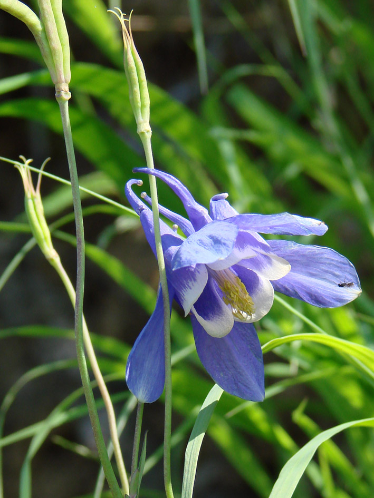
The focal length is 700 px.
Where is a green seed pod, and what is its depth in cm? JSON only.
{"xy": [134, 76], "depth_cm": 14.4}
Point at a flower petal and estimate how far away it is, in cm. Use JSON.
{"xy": [148, 357], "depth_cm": 14.3}
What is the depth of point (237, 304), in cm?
16.0
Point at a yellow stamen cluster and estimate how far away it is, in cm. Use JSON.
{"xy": [235, 294], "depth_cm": 16.2}
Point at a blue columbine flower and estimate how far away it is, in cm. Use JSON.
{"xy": [229, 286], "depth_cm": 16.2}
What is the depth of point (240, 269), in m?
0.167
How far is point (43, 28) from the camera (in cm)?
13.9
